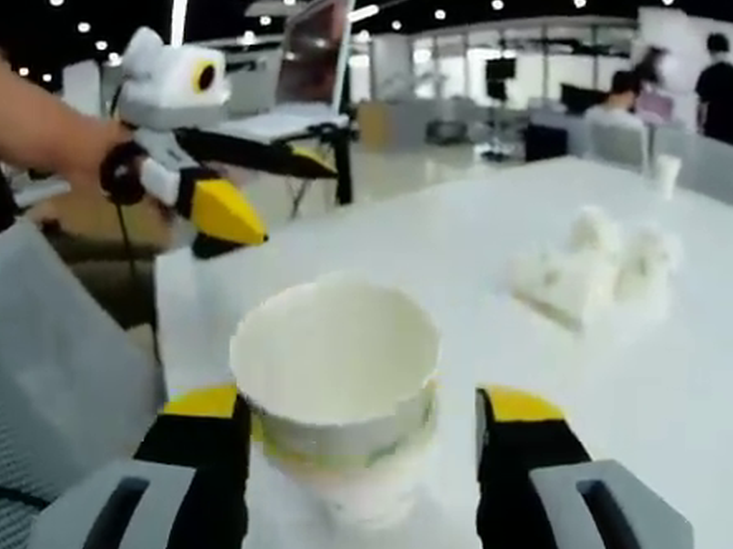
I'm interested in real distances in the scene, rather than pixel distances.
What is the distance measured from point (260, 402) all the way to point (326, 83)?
54.2cm

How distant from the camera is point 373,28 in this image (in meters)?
4.871

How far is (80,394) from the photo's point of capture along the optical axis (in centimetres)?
16.1

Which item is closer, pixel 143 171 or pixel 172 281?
pixel 143 171

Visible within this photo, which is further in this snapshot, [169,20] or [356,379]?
[169,20]

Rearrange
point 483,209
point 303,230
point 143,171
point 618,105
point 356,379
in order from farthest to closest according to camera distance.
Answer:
point 618,105
point 483,209
point 303,230
point 143,171
point 356,379

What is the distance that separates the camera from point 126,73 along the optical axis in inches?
7.29

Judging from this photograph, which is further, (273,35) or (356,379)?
(273,35)

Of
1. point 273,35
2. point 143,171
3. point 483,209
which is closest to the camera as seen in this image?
point 143,171

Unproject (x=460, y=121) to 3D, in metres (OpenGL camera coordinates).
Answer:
(1.575, 2.485, -5.223)

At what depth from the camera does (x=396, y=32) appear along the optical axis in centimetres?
478.8

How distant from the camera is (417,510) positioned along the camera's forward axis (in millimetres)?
160

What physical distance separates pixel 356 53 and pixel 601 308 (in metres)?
6.015

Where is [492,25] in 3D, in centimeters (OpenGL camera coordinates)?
(206.6, 390.9, -429.1)

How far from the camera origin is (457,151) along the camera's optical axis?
5068 millimetres

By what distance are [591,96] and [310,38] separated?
4862mm

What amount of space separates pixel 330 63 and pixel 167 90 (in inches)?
14.69

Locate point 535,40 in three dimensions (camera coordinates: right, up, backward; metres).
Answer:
(2.762, 3.649, -4.196)

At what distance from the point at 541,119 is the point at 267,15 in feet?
15.409

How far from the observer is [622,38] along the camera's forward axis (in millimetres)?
3276

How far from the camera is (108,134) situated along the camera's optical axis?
0.196 metres

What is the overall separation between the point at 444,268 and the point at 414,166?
4.180 m

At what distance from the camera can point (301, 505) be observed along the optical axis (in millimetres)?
165
